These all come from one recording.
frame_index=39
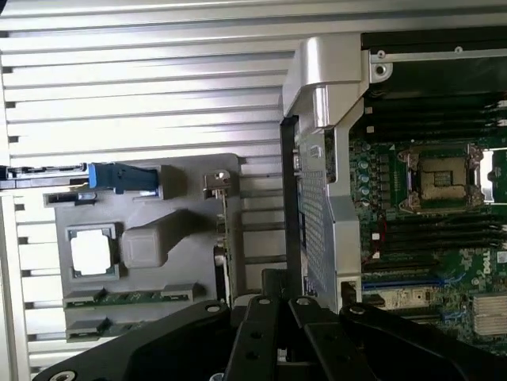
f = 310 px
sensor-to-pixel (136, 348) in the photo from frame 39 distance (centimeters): 8.1
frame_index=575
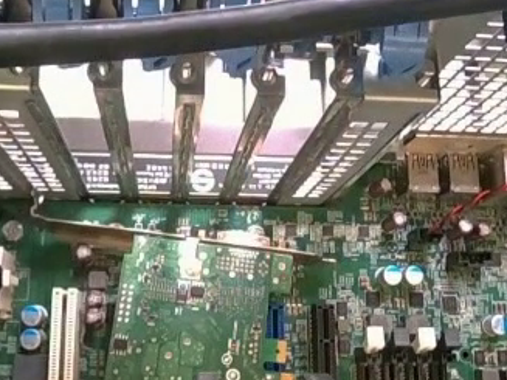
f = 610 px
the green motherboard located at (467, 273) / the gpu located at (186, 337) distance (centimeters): 12.4
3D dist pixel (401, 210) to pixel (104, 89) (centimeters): 15.5
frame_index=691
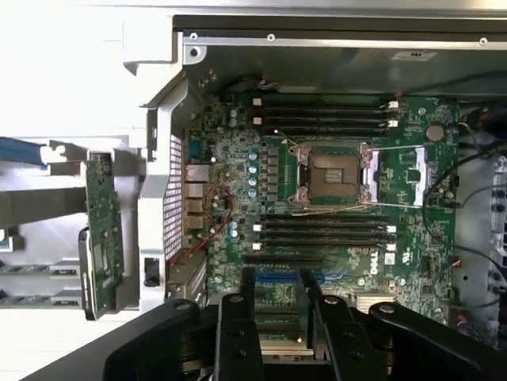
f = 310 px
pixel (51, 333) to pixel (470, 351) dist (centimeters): 44.4
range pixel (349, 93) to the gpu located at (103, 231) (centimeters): 30.0
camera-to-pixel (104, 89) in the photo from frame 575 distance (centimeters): 15.1
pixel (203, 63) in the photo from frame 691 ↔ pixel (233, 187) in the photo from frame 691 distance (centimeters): 16.6
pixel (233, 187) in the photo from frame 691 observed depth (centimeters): 35.3
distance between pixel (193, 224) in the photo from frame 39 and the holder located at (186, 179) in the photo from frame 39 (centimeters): 5.3
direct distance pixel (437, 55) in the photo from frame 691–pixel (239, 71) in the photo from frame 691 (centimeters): 15.4
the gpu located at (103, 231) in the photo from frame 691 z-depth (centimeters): 31.2
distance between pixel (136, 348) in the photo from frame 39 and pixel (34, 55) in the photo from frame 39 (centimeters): 40.8
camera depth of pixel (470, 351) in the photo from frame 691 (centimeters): 8.0
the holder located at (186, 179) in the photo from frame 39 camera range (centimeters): 36.0
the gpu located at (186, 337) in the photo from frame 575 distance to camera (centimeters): 23.7
